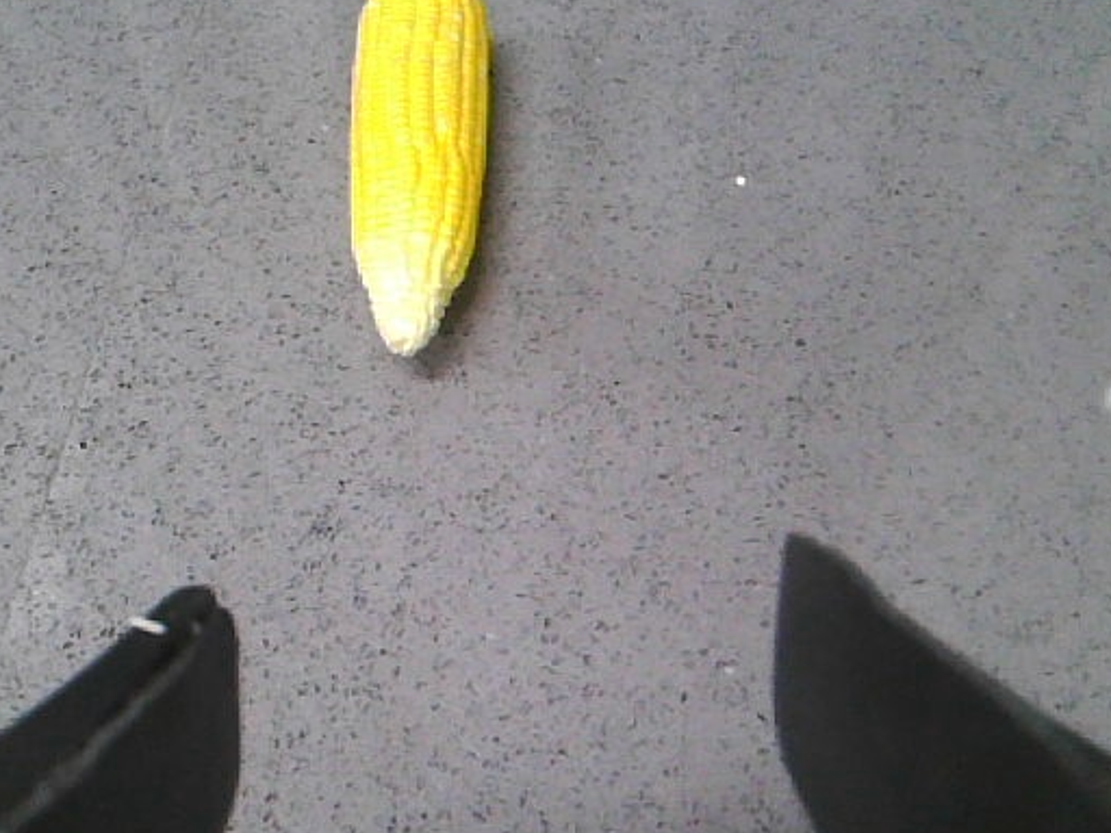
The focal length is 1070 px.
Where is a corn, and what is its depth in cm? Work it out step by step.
Location: (419, 96)
Opposite edges: (352, 157), (484, 161)
Size in the image = sqrt((484 - 352)^2 + (161 - 157)^2) = 132 px
True size: about 4.6 cm
Depth = focal length * true size / size in the image = 1070 * 4.6 / 132 = 37.3 cm
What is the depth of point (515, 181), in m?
0.41
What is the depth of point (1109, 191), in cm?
40.2
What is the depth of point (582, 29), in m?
0.47
